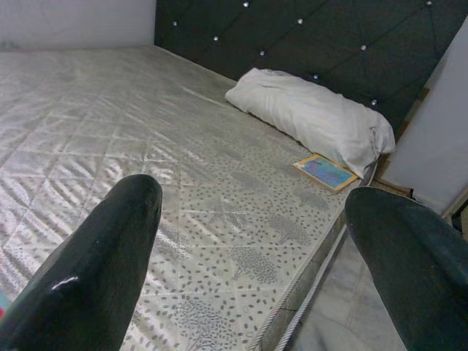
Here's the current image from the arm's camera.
The actual length of the pillow is close to 61.8 centimeters.
Measured from the camera, the pillow is 101.2 centimeters away.
The camera is separated from the book seen at [320, 168] by 95.3 centimeters.
